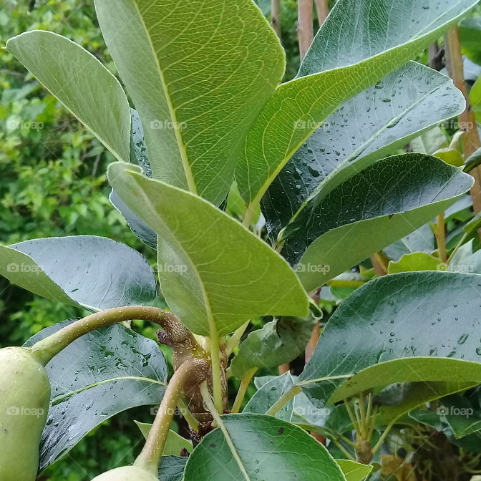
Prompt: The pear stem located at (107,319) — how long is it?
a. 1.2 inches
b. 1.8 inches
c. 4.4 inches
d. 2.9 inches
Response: b. 1.8 inches

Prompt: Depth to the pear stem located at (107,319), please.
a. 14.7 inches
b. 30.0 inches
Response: a. 14.7 inches

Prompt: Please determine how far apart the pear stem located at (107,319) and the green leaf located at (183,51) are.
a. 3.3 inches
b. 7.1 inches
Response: a. 3.3 inches

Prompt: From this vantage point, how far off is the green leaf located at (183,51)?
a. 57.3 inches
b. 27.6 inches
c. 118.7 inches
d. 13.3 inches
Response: d. 13.3 inches

